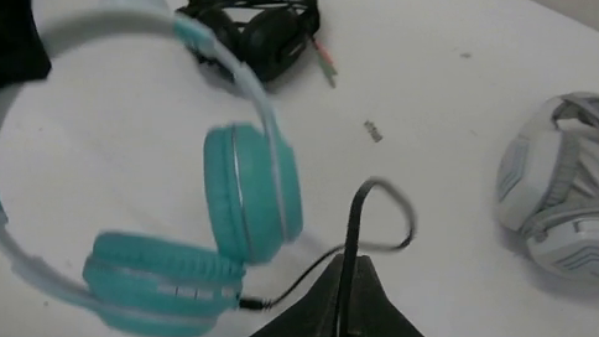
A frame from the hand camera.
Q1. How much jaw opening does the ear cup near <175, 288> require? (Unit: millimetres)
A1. 51 millimetres

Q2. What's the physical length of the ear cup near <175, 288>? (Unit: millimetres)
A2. 84 millimetres

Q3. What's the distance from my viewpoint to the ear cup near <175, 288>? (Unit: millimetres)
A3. 261 millimetres

